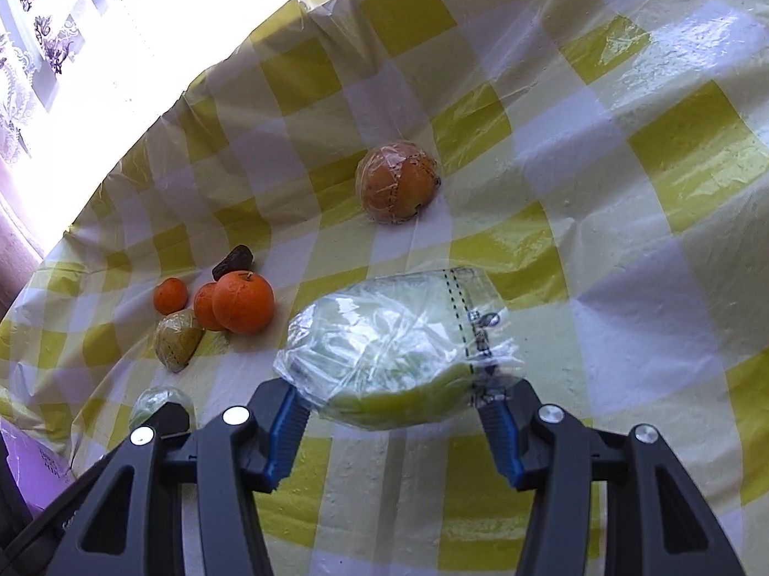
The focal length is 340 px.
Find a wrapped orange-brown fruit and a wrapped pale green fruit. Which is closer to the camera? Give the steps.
Wrapped orange-brown fruit: at (397, 182), depth ≈ 21.6 cm
Wrapped pale green fruit: at (397, 345), depth ≈ 8.7 cm
Comparison: 8.7 < 21.6
Closer: wrapped pale green fruit
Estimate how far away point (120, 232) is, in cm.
33.2
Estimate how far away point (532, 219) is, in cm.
16.6
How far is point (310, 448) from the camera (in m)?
0.14
